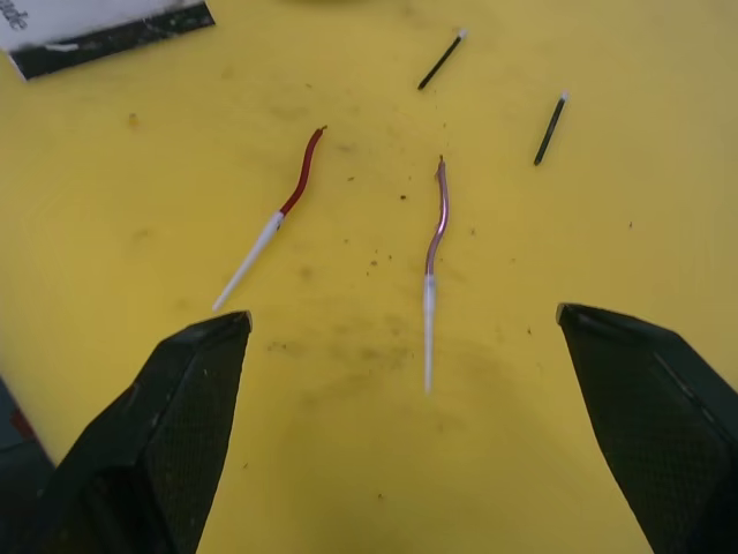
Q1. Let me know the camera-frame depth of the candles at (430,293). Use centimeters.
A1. 18.0

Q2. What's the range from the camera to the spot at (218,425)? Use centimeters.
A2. 8.3

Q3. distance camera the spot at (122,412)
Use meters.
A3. 0.063

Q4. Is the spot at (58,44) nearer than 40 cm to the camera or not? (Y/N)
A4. Y

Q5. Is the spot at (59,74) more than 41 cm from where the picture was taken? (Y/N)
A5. N

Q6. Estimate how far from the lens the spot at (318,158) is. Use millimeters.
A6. 193

